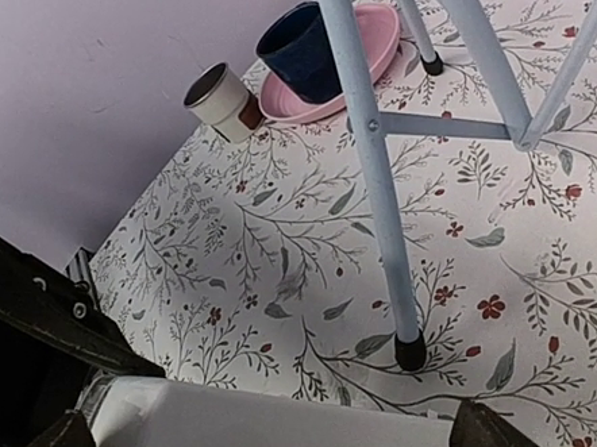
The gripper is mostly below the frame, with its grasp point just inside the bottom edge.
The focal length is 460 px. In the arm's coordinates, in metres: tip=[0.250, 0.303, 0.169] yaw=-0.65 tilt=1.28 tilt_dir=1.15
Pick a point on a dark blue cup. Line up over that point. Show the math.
Dark blue cup: pixel (295, 50)
Where the gripper would land: (308, 446)
Offset right in the image ≈ -0.052 m
Offset up in the image ≈ 0.395 m
Image right, in the arm's axes = (cos(yaw), sin(yaw)) = (cos(-0.65), sin(-0.65)) = (0.796, -0.605)
Image up, in the arm's axes = (-sin(yaw), cos(yaw)) = (0.605, 0.796)
Move = offset right × image right + offset up × image up = -0.052 × (0.796, -0.605) + 0.395 × (0.605, 0.796) = (0.198, 0.346) m
New position = tip + move = (0.250, 0.303) + (0.198, 0.346) = (0.448, 0.649) m
Length of the move = √(0.198² + 0.346²) = 0.399 m
Lined up already (within 0.02 m)? 0.399 ≥ 0.02, so no
